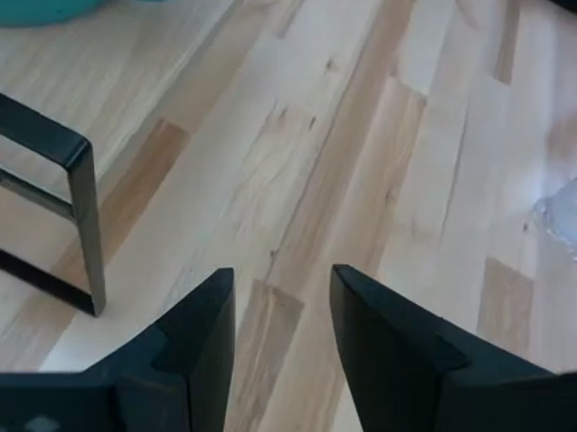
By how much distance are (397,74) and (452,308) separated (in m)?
0.24

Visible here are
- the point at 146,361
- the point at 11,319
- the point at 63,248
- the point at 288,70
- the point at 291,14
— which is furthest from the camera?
the point at 291,14

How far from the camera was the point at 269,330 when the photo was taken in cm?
30.1

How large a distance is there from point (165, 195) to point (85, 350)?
12.0cm

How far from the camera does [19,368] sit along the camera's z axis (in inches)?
9.33

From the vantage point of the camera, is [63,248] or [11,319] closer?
[11,319]

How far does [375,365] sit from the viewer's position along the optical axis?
0.08 metres

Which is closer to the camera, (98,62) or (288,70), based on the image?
(98,62)

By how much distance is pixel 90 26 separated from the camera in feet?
0.57

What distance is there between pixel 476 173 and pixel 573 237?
0.333ft

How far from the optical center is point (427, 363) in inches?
2.53

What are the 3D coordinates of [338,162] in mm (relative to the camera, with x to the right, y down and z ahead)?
(42, -46, 388)

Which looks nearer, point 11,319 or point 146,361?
point 146,361

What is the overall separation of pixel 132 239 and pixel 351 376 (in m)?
0.23

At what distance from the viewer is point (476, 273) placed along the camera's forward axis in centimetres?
38.4

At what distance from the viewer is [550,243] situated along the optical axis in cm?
42.8

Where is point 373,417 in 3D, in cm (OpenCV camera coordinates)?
(1.5, 3.7, 8.4)

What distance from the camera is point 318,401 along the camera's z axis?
0.956 ft

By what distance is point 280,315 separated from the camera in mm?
308

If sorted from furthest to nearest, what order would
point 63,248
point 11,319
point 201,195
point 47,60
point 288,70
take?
point 288,70 → point 201,195 → point 63,248 → point 11,319 → point 47,60

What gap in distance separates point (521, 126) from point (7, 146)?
499mm

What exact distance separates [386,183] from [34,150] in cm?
32.2

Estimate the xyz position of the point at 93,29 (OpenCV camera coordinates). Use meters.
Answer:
(-0.082, -0.078, 0.176)
